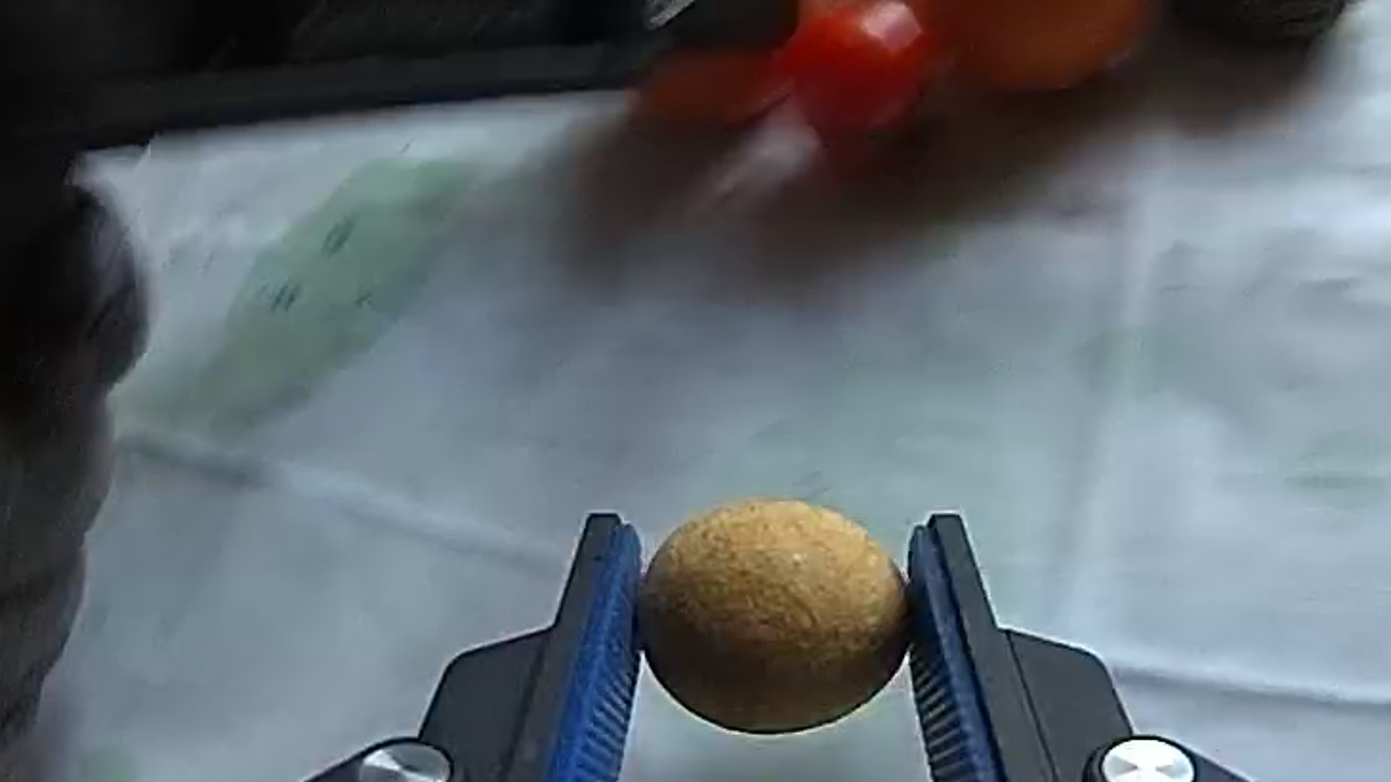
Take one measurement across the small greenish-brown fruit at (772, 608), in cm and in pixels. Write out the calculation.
True size ≈ 2.3 cm
Opposite edges: (772, 500), (772, 733)
Size in the image = 733 − 500 = 233 px
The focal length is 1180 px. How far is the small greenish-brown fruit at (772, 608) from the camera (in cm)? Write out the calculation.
Distance from the camera = focal length × true size / size in the image = 1180 × 2.3 / 233 = 11.6 cm
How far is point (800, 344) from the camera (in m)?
0.17
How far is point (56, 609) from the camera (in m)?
0.13
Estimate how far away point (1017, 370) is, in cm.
15.8
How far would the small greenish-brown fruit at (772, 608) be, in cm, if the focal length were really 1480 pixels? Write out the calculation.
Distance from the camera = focal length × true size / size in the image = 1480 × 2.3 / 233 = 14.6 cm
